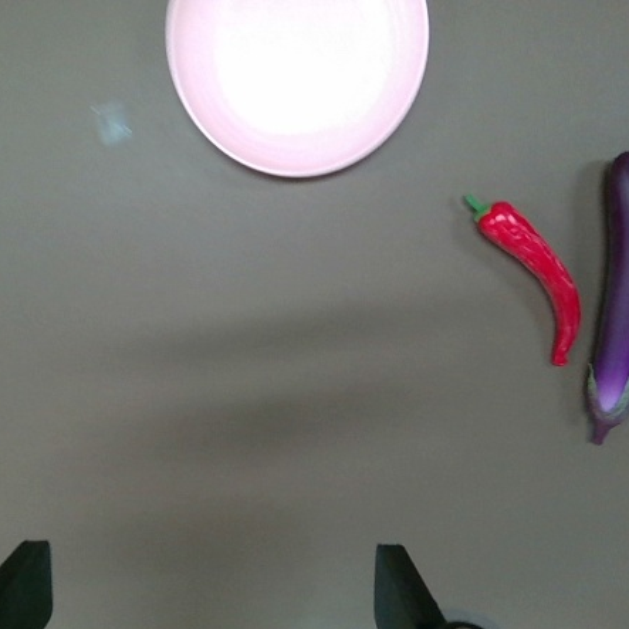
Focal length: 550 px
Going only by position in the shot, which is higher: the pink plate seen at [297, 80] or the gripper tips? The pink plate seen at [297, 80] is higher in the shot.
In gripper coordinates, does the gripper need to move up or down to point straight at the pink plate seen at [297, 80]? You'd move up.
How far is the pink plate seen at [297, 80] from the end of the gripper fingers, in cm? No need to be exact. Distance is 39 centimetres.
